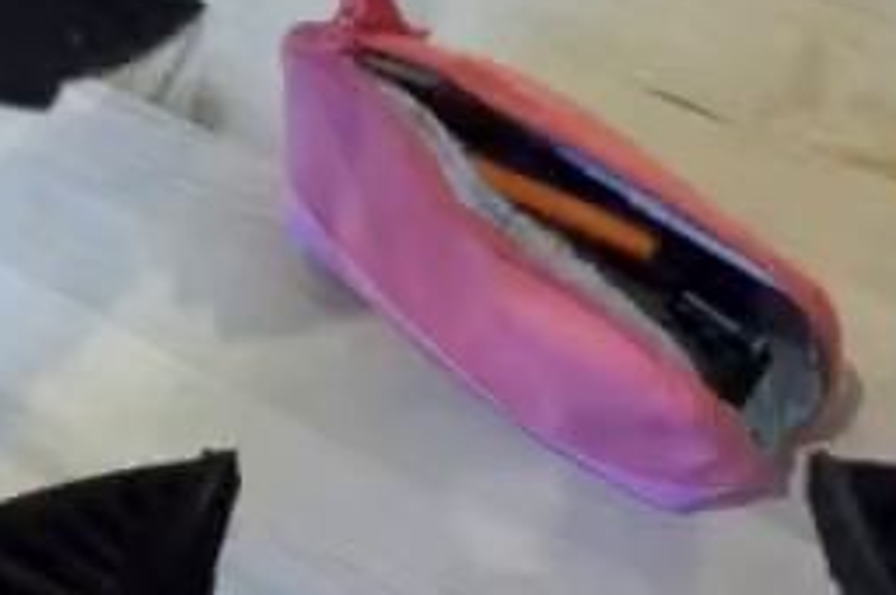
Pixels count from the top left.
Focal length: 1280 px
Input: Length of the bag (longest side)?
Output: That's around 216mm.
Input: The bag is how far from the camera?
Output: That's 403mm.
